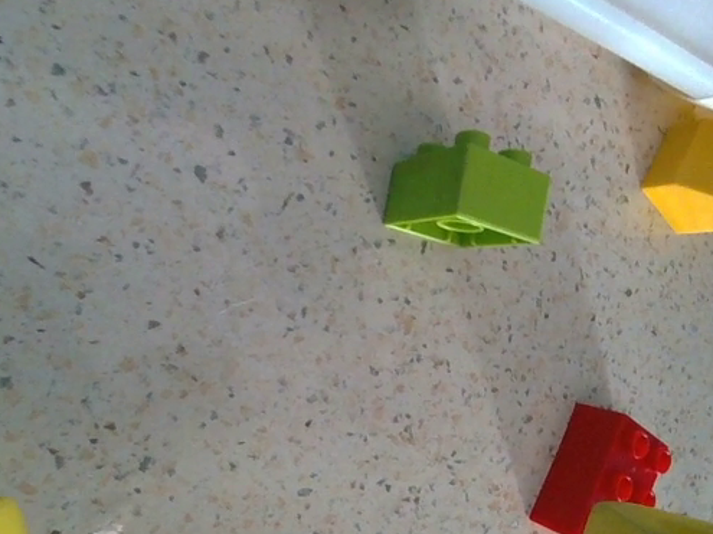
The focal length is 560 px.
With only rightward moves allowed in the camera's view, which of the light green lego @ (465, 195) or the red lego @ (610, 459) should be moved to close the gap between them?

The light green lego.

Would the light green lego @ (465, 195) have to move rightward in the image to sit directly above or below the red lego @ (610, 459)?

Yes.

